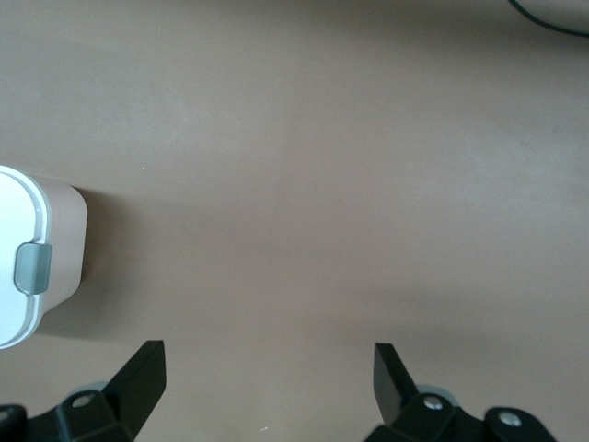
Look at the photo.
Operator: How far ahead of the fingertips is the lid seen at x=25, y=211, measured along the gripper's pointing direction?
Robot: ~28.1 cm
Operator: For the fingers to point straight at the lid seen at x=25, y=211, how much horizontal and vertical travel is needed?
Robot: left by 32.1 cm; up by 4.2 cm
